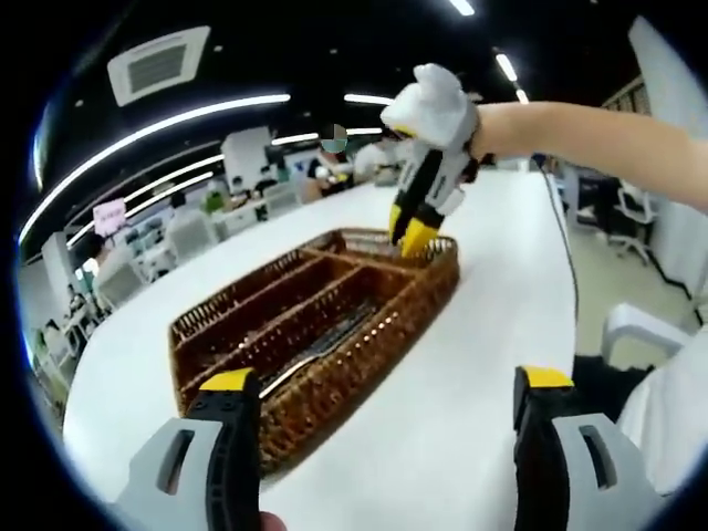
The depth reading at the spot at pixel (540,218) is 44.9cm.
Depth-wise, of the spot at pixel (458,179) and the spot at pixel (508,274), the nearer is the spot at pixel (458,179).
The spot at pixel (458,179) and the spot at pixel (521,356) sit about 17.6cm from each other.
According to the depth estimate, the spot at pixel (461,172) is 20.2cm from the camera.
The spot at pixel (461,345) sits 19.9cm from the camera.
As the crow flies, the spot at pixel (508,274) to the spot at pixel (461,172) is 16.1cm.
